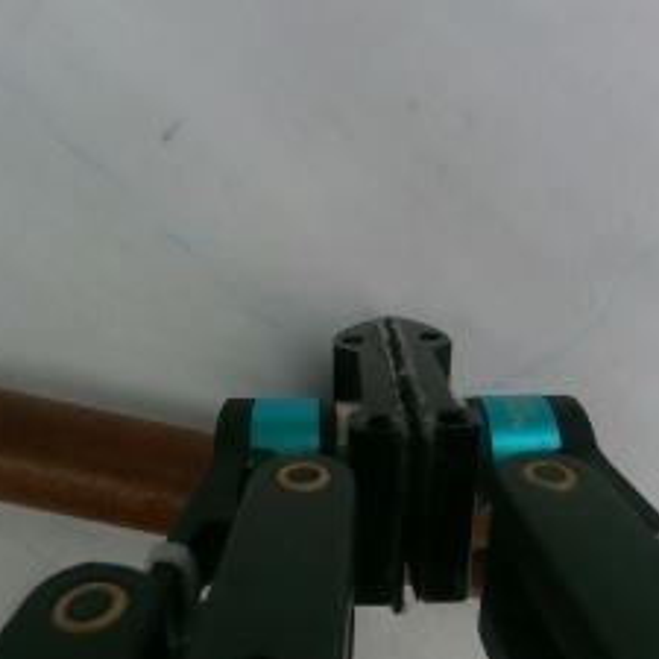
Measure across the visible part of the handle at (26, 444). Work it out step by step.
True size ≈ 1.7 cm
Opposite edges: (15, 501), (37, 395)
Size in the image = √((37 − 15)² + (501 − 395)²) = 108 px
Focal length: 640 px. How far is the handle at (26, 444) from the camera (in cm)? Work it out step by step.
Depth = focal length × true size / size in the image = 640 × 1.7 / 108 = 10.1 cm
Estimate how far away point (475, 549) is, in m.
0.076
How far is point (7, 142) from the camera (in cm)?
10.4
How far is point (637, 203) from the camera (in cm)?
11.2
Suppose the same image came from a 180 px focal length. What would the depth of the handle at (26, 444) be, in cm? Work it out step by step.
Depth = focal length × true size / size in the image = 180 × 1.7 / 108 = 2.8 cm
